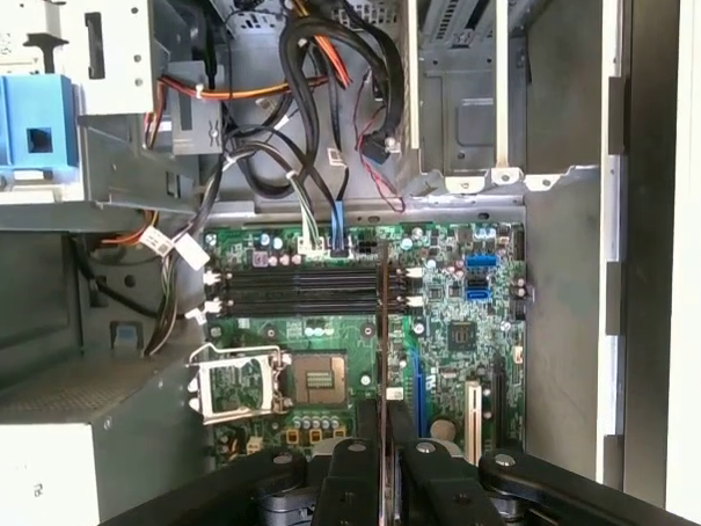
the green motherboard at x=462, y=338 depth from viewpoint: 349 mm.
the surface at x=530, y=56 z distance from camera: 327 mm.
the surface at x=479, y=148 z-depth: 355 mm.
